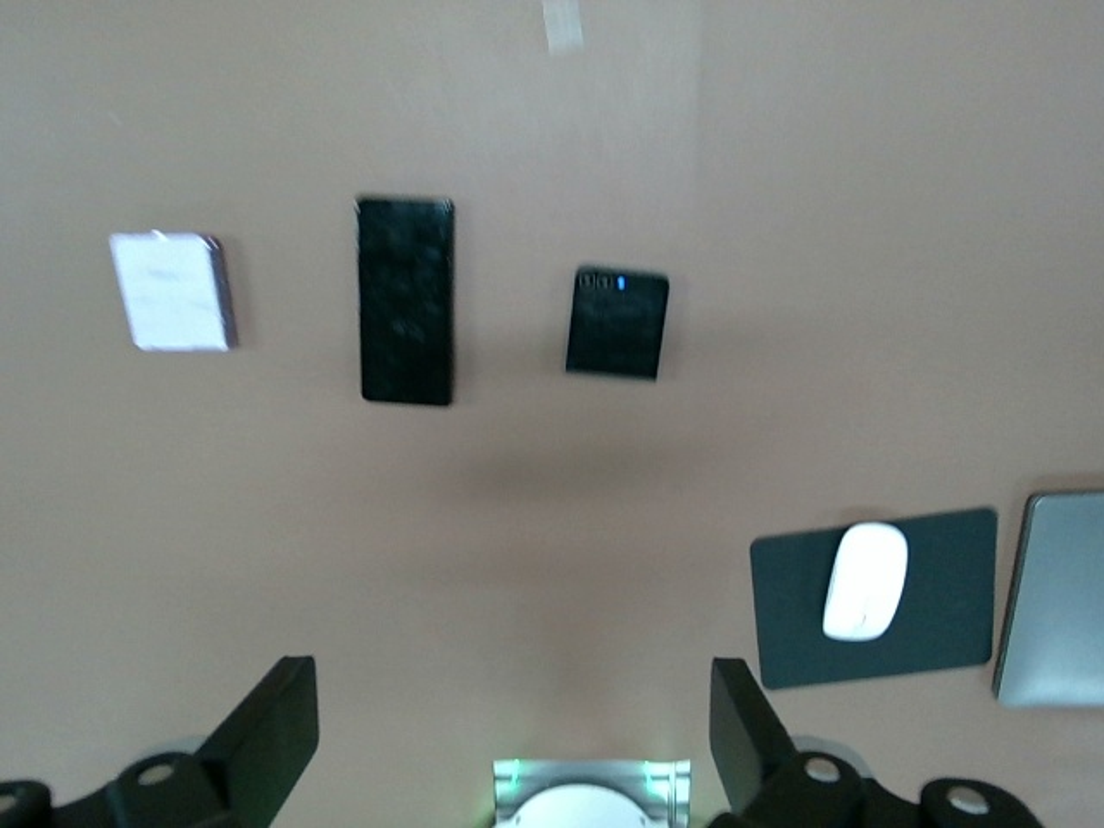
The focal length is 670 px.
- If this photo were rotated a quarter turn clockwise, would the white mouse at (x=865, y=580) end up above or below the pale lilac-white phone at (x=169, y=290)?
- Below.
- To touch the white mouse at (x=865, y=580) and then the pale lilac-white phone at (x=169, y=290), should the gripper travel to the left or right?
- Left.
